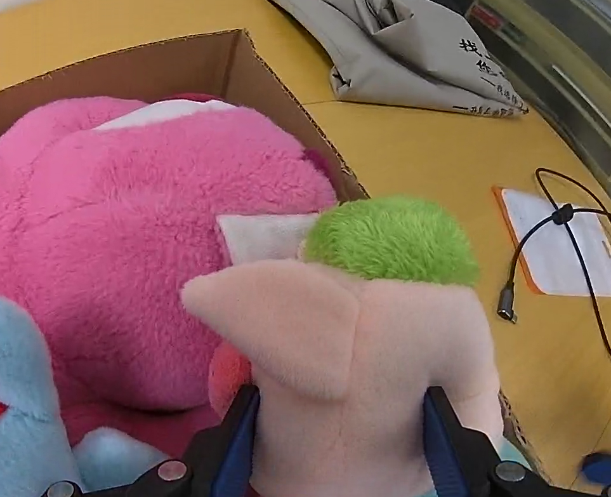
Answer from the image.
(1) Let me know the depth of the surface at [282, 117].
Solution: 209 mm
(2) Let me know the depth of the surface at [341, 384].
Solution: 97 mm
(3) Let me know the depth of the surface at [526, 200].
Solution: 362 mm
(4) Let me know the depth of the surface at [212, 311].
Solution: 97 mm
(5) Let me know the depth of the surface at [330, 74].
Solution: 386 mm
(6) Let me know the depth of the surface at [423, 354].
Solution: 102 mm
